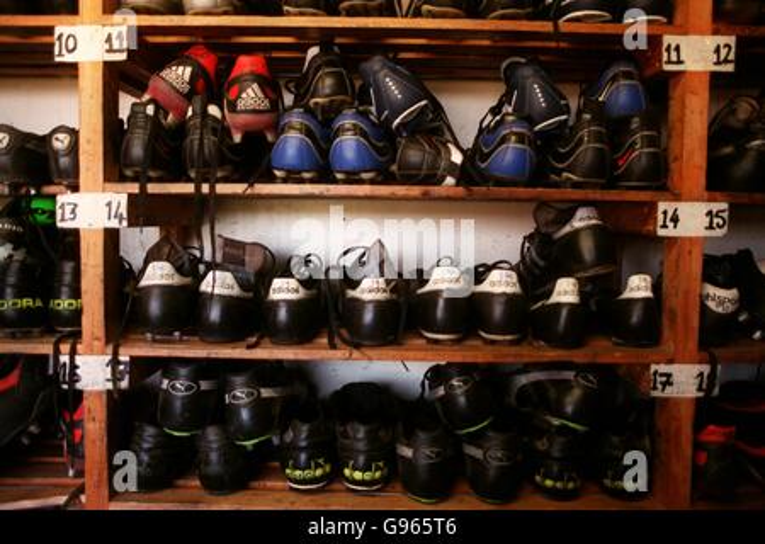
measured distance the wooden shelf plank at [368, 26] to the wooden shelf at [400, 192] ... 216 mm
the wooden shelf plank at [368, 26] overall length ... 734 mm
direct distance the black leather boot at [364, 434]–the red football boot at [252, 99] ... 463 mm
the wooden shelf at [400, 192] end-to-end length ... 727 mm
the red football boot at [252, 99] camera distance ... 832 mm
